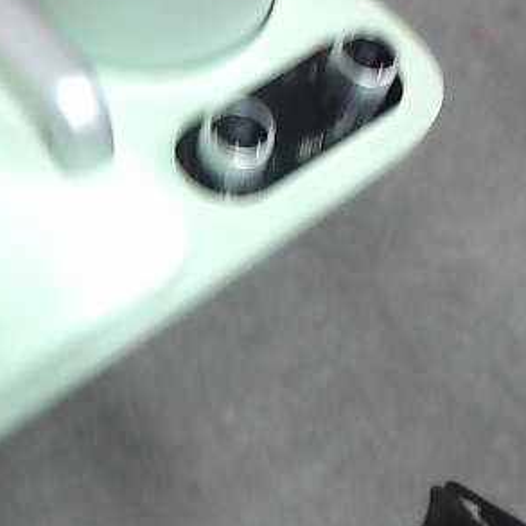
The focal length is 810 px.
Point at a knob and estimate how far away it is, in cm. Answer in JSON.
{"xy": [239, 131], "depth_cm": 36.0}
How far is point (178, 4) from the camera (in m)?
0.35
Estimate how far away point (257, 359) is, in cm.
39.5
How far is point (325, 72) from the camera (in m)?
0.39
